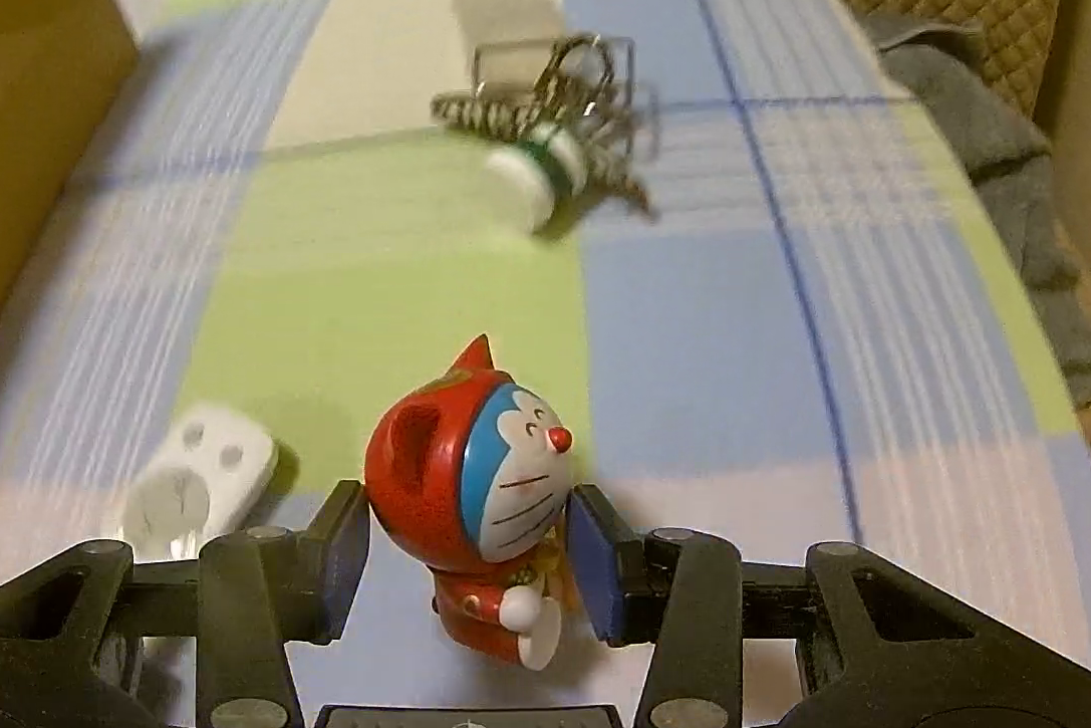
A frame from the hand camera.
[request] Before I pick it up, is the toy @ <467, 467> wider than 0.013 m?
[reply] Yes.
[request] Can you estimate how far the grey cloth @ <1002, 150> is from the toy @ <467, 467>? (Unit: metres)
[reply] 0.647
